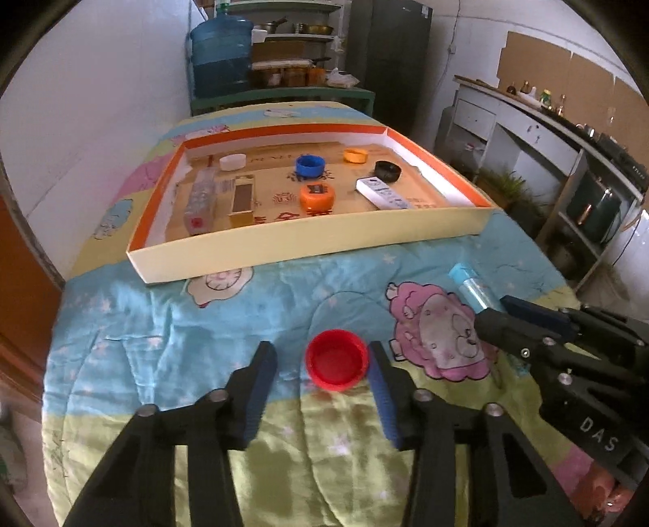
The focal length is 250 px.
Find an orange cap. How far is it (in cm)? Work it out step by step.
Position in the image: (316, 196)
Edges: (299, 197), (334, 197)
Span in pixels = 334 − 299 = 35 px
Actual span ≈ 2.9 cm
Depth = focal length × actual span ÷ span in pixels = 250 × 2.9 ÷ 35 = 20.7 cm
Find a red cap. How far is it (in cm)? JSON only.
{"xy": [336, 355], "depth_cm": 12.3}
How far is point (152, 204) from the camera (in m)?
0.16
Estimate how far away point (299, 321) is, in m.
0.14
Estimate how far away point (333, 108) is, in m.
0.54
